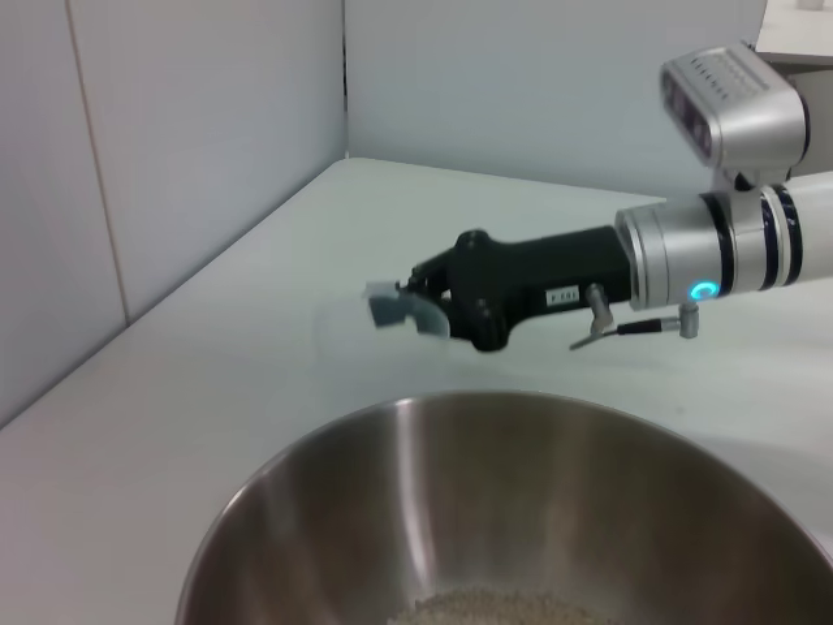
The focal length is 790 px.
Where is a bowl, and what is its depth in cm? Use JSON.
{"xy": [411, 500], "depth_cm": 34.9}
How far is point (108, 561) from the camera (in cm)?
38.4
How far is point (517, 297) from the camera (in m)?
0.413
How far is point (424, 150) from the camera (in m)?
0.842
